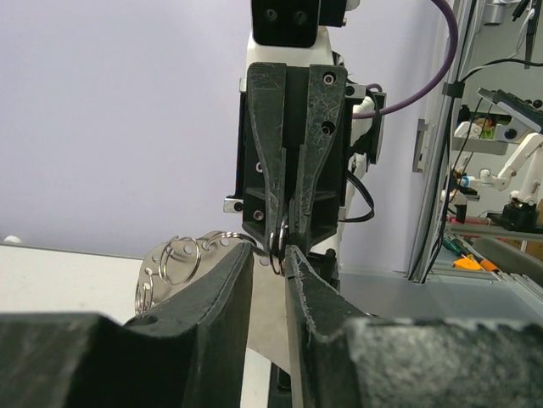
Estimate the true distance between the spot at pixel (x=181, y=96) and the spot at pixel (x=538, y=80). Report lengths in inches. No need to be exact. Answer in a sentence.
In the real scene, the spot at pixel (x=181, y=96) and the spot at pixel (x=538, y=80) are separated by 141 inches, point to point.
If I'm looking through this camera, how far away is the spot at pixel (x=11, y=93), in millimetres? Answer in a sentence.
The z-distance from the camera to the spot at pixel (x=11, y=93) is 783 millimetres.
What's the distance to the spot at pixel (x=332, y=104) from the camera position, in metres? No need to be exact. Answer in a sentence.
The range from the camera to the spot at pixel (x=332, y=104) is 0.21 metres.
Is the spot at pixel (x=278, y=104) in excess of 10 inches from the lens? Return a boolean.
False
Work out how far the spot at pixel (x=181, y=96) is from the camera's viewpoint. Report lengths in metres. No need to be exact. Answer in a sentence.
The spot at pixel (x=181, y=96) appears at a camera distance of 0.76 metres.
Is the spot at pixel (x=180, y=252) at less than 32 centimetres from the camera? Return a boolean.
True
